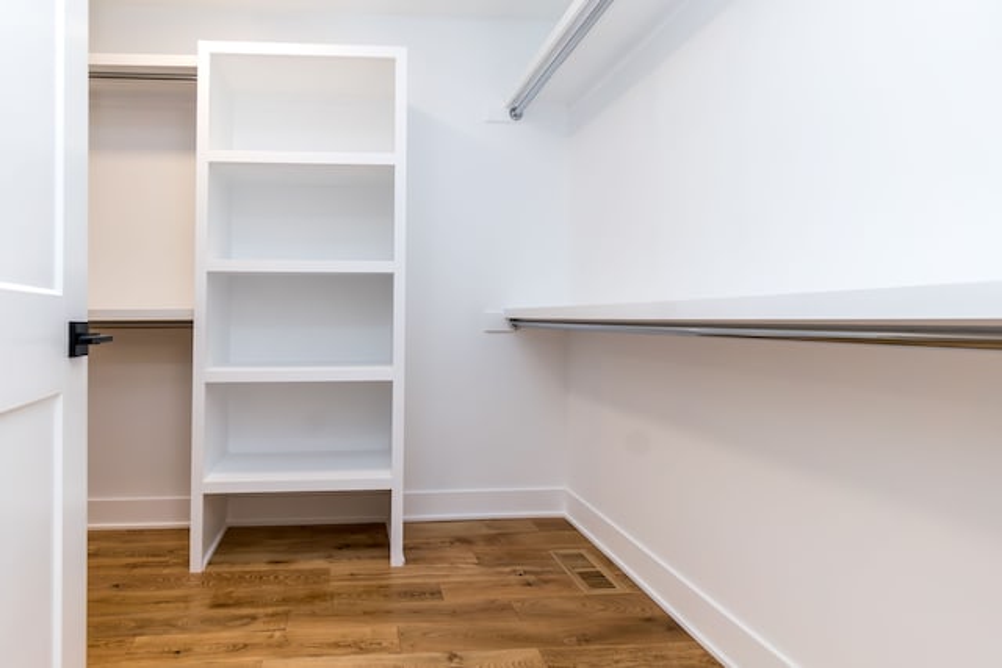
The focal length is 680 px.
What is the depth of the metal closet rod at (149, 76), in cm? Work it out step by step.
Opposite edges: (89, 75), (196, 77)
Real size ≈ 36.8 cm
Size in pixels = √((196 − 89)² + (77 − 75)²) = 107 px
Depth = focal length × real size ÷ size in pixels = 680 × 36.8 ÷ 107 = 233.9 cm
